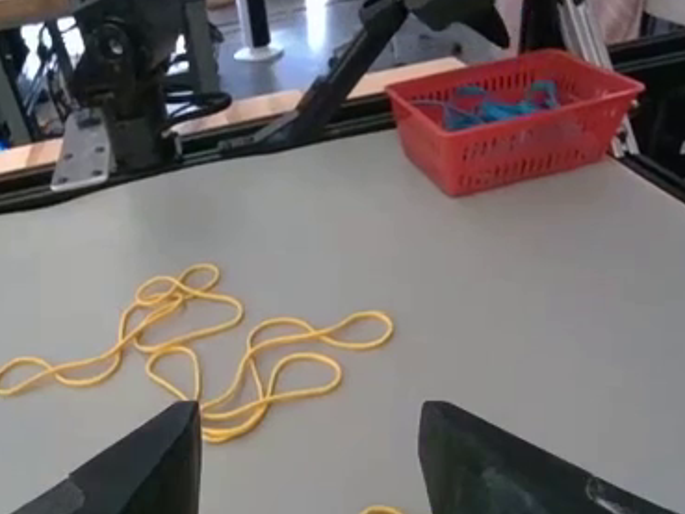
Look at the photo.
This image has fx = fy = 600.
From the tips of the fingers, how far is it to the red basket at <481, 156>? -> 37.2 centimetres
